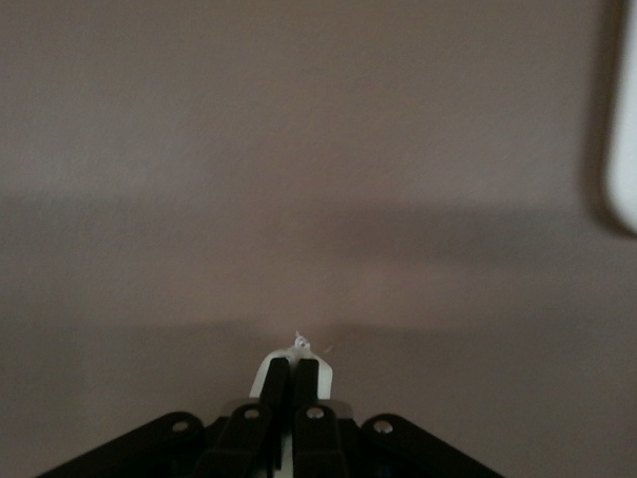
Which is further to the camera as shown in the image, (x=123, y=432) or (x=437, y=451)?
(x=123, y=432)

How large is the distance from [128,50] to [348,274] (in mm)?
157

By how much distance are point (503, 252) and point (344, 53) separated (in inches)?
5.17

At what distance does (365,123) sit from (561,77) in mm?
103

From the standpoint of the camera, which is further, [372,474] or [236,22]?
[236,22]

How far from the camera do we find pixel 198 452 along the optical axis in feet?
0.358

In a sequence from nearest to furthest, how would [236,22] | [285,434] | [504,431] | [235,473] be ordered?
[235,473], [285,434], [236,22], [504,431]

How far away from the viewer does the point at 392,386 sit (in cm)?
22.0

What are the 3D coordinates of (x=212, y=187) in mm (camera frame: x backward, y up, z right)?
(-208, 26, -54)

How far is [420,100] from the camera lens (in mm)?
207

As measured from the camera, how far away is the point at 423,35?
0.669 ft

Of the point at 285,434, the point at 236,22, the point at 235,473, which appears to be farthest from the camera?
the point at 236,22

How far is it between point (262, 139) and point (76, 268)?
11.7 centimetres

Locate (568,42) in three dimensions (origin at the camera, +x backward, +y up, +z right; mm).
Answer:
(-206, 99, 126)

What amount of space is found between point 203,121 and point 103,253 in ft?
0.279

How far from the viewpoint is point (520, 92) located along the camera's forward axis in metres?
0.207

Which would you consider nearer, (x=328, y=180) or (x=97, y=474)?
(x=97, y=474)

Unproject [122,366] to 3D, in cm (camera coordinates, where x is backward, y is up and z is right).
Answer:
(-21.6, -6.8, -10.4)

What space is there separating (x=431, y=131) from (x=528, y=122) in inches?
1.98

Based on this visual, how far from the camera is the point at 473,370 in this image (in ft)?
0.723

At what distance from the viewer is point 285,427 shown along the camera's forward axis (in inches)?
5.32

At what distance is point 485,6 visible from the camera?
203 mm

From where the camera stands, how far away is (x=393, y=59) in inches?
8.05
